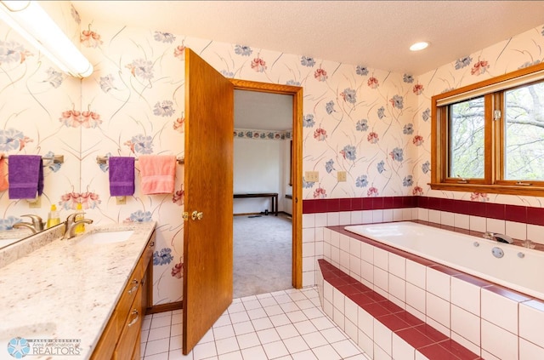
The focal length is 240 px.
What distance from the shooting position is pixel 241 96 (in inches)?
139

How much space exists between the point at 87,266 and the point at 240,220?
4455mm

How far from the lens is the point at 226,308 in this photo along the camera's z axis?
78.7 inches

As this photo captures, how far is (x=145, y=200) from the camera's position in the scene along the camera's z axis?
6.17 feet

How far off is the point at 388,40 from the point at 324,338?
2272mm

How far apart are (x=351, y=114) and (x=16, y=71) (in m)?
2.41

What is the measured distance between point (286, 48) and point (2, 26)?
174cm

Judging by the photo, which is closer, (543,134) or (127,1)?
(127,1)

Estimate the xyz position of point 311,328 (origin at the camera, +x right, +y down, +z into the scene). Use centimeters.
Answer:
(28, 106, 175)

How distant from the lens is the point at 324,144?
2.39m

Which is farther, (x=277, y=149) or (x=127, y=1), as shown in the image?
(x=277, y=149)

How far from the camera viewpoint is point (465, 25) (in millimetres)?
1753

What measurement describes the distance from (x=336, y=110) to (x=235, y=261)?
83.0 inches

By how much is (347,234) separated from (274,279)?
35.5 inches

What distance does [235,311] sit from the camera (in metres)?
1.97

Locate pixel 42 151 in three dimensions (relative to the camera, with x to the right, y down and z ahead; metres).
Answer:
(-1.29, -0.16, 1.38)

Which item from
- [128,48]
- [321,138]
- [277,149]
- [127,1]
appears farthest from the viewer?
[277,149]

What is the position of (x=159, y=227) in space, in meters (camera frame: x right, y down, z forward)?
(-0.88, 0.37, 1.92)

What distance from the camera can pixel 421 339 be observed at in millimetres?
1289

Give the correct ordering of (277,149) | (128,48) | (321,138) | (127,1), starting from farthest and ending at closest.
1. (277,149)
2. (321,138)
3. (128,48)
4. (127,1)

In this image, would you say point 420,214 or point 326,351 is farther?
point 420,214

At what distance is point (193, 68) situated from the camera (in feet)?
4.98

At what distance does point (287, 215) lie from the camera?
600 cm
